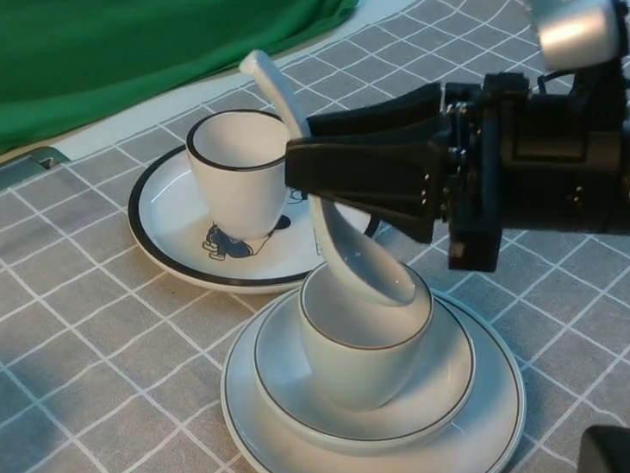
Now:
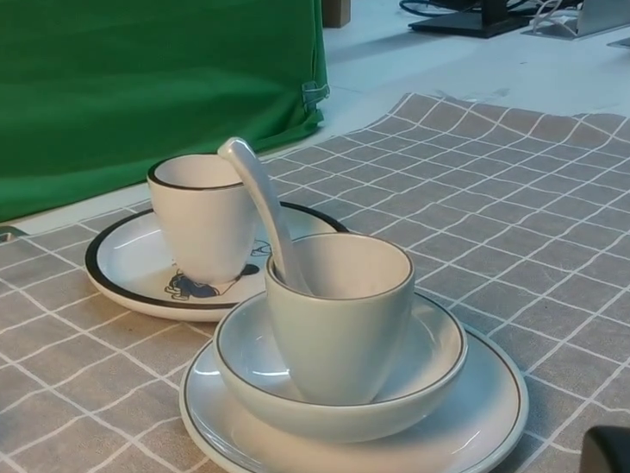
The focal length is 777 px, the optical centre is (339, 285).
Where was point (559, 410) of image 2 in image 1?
[554, 408]
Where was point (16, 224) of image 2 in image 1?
[57, 144]
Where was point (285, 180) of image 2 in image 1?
[317, 91]
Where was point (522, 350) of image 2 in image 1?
[528, 334]
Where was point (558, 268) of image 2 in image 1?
hidden
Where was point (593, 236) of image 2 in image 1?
hidden
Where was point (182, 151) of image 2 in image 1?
[214, 53]
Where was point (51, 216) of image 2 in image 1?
[89, 133]
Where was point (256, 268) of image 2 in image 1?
[287, 220]
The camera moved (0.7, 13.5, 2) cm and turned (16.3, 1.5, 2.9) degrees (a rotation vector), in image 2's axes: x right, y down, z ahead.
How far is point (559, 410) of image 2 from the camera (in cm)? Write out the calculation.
Match in image 1: (554, 408)
Lens distortion: small
Without the rotation = (554, 408) rotated by (-16.3, -1.5, -2.9) degrees = (563, 638)
Parallax in y = 638 - 410 = 228 px
Pixels from centre = 638 - 285 = 353 px
Depth = (focal length · move down - pixels from centre · move ahead) / parallax = (777 · 13.5 - 353 · 2) / 228 = (10489.5 - 706) / 228 = 9783.5 / 228 = 42.9 cm
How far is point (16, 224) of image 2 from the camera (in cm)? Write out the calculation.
Match in image 1: (57, 144)
Lens distortion: small
Without the rotation = (57, 144) rotated by (-16.3, -1.5, -2.9) degrees = (35, 382)
Parallax in y = 382 - 224 = 158 px
Pixels from centre = 382 - 285 = 97 px
Depth = (focal length · move down - pixels from centre · move ahead) / parallax = (777 · 13.5 - 97 · 2) / 158 = (10489.5 - 194) / 158 = 10295.5 / 158 = 65.2 cm
